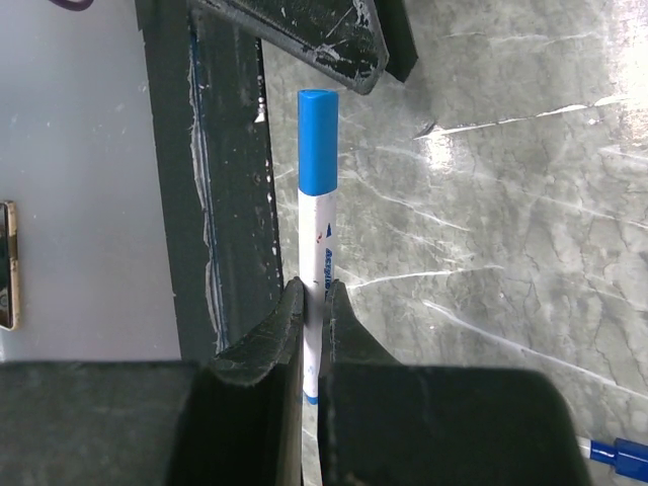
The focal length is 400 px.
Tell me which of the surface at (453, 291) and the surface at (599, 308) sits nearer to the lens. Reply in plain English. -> Measured from the camera, the closer of the surface at (453, 291) and the surface at (599, 308) is the surface at (599, 308).
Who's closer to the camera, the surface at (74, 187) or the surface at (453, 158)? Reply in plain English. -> From the camera's viewpoint, the closer of the surface at (74, 187) and the surface at (453, 158) is the surface at (453, 158).
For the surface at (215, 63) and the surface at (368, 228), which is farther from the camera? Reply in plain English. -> Given the surface at (215, 63) and the surface at (368, 228), the farther one from the lens is the surface at (215, 63).
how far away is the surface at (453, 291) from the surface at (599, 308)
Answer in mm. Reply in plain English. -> As the crow flies, the surface at (599, 308) to the surface at (453, 291) is 71 mm.
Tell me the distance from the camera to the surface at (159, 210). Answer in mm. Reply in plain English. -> The estimated depth of the surface at (159, 210) from the camera is 346 mm.
